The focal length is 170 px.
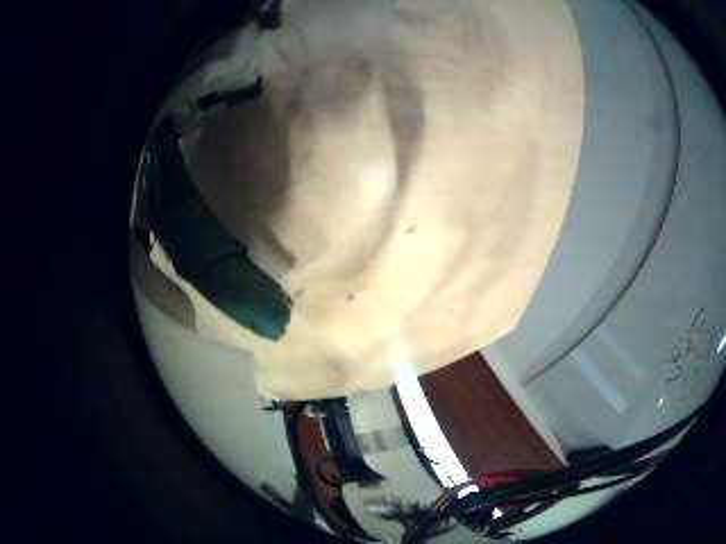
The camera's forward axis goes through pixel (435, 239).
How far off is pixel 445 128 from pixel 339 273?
118 millimetres

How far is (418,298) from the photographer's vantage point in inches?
5.99

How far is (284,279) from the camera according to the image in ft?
0.30

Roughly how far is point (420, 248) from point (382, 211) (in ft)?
0.13

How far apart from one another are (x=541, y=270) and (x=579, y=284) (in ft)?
1.94

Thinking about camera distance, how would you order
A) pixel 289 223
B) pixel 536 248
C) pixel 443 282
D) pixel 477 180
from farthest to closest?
pixel 536 248 → pixel 443 282 → pixel 477 180 → pixel 289 223

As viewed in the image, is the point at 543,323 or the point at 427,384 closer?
the point at 543,323

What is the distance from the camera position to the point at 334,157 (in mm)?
76

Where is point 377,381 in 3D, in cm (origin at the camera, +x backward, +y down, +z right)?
(-22.0, 23.7, -9.7)

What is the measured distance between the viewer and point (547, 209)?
0.17 meters

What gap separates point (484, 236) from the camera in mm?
149

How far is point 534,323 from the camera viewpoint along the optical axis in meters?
0.87

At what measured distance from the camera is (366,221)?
3.92 inches

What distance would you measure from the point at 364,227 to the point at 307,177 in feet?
0.14

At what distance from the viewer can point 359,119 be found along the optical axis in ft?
0.23

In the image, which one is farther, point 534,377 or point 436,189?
point 534,377

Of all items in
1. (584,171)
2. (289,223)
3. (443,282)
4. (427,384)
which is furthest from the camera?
(427,384)

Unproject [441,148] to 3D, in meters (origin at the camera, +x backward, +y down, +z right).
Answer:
(-0.097, -0.056, 0.003)

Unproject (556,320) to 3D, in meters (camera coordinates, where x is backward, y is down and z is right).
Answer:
(-0.721, 0.429, 0.637)

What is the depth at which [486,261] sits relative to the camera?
0.550ft

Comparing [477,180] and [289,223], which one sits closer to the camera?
[289,223]

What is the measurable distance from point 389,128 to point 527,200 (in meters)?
0.14

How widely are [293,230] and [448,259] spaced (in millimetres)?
115
